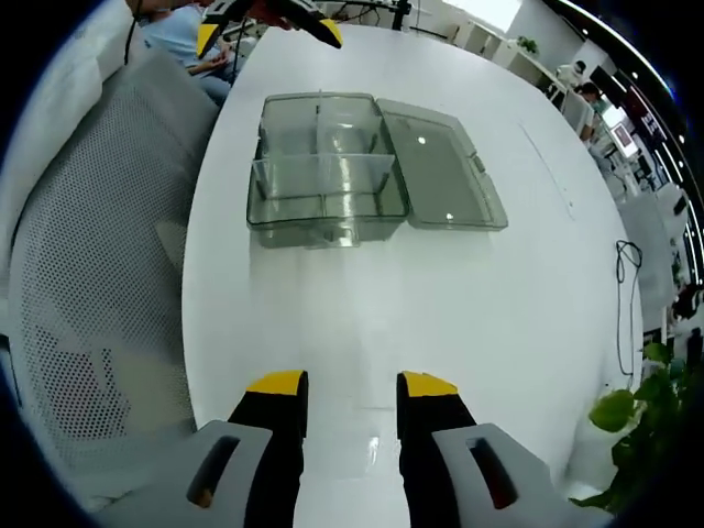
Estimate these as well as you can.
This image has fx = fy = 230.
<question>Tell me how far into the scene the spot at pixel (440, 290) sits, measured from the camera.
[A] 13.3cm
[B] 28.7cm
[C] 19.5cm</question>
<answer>C</answer>
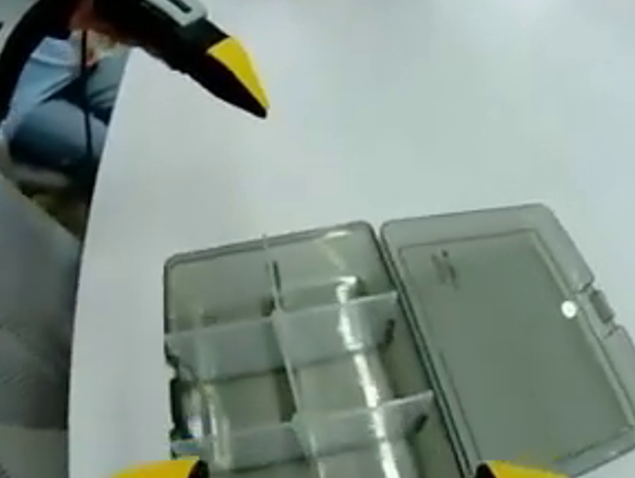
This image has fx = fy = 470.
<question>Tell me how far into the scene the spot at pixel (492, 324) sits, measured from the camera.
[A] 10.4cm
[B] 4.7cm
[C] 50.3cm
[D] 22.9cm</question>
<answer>D</answer>
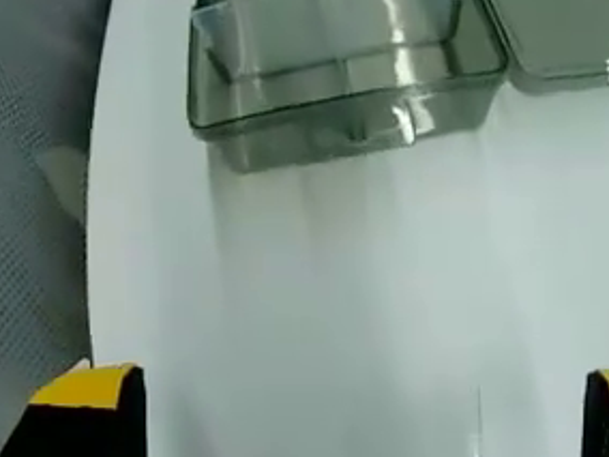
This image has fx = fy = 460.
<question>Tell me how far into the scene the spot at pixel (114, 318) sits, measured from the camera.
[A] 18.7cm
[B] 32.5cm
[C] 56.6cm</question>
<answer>A</answer>
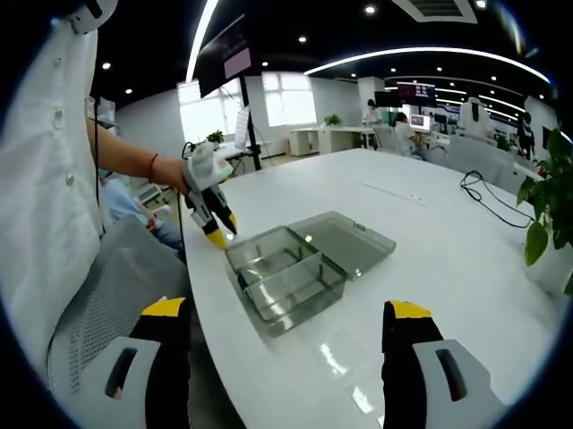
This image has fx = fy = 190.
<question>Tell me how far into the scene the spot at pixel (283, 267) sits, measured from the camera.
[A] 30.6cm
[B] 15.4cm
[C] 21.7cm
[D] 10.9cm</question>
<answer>A</answer>
